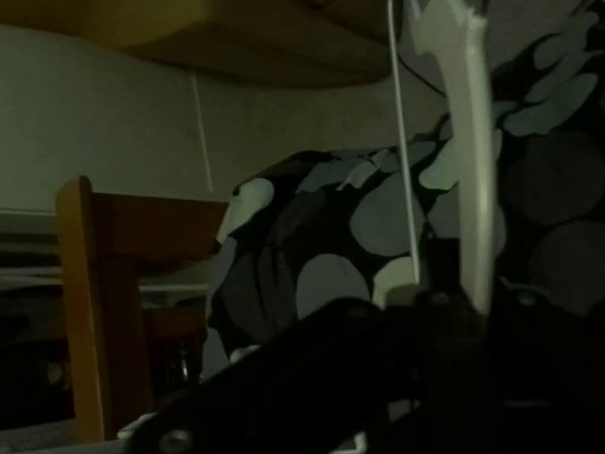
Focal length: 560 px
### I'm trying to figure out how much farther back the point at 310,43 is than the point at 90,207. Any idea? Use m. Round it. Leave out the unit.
0.6

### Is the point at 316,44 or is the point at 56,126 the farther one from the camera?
point at 56,126

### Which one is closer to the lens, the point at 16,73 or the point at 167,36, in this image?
point at 167,36

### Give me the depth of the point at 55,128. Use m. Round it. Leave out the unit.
1.5

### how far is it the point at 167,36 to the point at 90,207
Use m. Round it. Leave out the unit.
0.6

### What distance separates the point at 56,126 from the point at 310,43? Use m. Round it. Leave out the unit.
0.7

